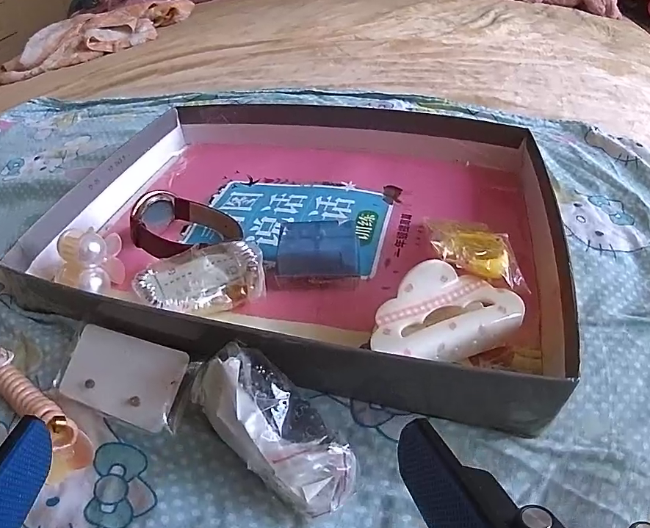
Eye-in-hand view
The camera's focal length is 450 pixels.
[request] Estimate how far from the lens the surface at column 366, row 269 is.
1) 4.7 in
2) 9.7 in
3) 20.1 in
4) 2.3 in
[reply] 2)
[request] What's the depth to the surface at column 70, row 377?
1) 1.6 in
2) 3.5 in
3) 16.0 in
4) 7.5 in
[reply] 4)
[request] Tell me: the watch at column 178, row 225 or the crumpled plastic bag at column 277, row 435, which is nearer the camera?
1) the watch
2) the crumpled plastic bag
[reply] 2)
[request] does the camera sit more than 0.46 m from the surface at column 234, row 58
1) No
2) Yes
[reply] 2)
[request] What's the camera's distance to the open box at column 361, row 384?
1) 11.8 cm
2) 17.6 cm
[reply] 2)
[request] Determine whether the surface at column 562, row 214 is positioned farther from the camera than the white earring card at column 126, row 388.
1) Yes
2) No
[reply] 1)
